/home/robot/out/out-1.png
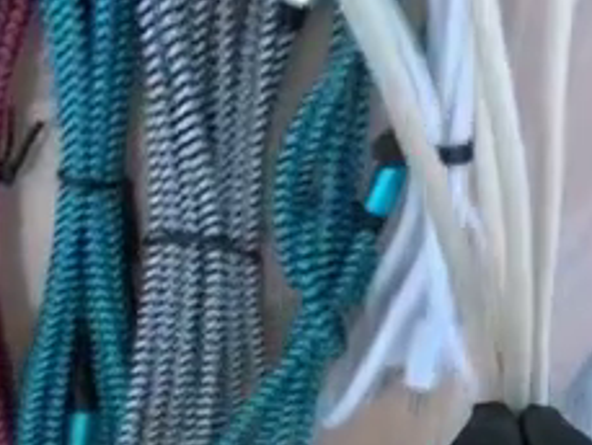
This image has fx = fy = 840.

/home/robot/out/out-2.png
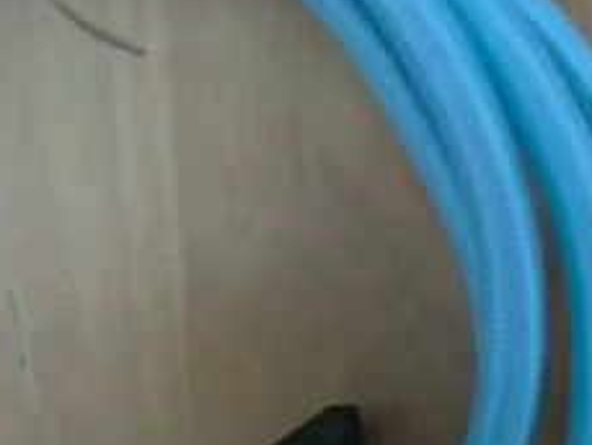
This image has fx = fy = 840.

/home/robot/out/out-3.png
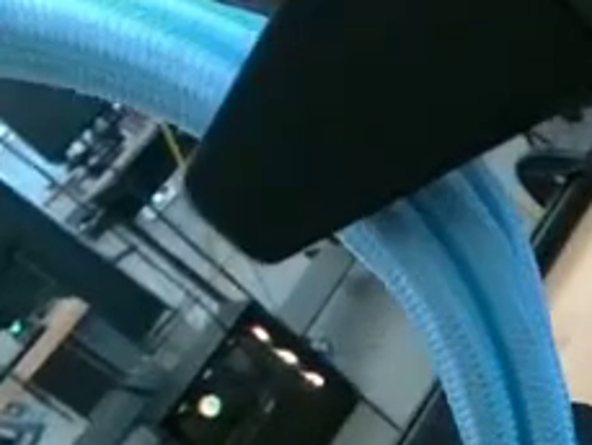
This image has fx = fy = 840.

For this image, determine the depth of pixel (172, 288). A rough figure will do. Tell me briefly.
332 cm or so.
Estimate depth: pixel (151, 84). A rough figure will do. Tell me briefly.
Around 9 cm.
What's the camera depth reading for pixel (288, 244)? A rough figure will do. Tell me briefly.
It's 8 cm away.
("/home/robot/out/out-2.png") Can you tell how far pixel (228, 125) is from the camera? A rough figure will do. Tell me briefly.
Looks like 11 cm.
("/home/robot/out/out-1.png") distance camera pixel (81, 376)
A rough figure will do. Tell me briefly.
About 20 cm.
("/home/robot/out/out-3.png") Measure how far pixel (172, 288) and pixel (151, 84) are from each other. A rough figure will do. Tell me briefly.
Looks like 327 cm.
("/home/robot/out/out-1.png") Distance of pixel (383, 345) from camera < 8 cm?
No.
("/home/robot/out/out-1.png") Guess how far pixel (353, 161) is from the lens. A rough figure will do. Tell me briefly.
Its depth is about 17 cm.
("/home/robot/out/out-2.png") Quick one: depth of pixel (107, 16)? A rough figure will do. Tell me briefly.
The camera is 11 cm from pixel (107, 16).
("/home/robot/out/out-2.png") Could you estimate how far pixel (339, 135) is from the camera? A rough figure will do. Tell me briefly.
Close to 11 cm.
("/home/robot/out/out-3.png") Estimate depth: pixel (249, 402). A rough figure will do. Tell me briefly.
About 263 cm from the camera.
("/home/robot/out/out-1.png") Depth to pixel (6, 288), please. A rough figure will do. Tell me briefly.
Depth: 21 cm.
